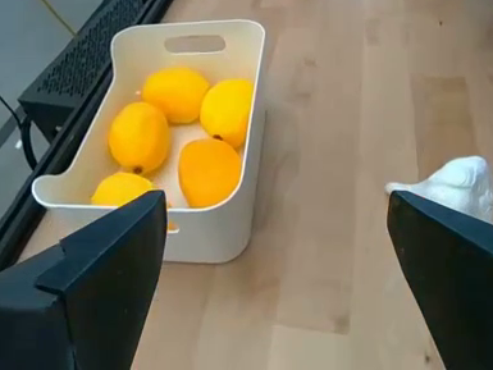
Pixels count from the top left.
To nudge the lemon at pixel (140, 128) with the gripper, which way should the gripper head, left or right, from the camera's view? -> left
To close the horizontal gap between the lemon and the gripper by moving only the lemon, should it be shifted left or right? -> right
